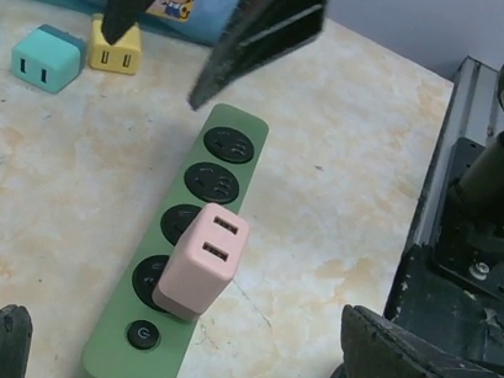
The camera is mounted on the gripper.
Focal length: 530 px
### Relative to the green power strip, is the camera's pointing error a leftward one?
No.

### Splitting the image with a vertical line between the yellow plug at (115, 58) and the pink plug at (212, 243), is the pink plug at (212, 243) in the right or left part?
Right.

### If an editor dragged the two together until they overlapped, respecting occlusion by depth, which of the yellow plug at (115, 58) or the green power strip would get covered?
The yellow plug.

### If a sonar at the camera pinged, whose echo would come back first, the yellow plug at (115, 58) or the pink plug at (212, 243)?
The pink plug.

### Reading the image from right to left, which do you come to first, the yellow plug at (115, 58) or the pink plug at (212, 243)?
The pink plug.

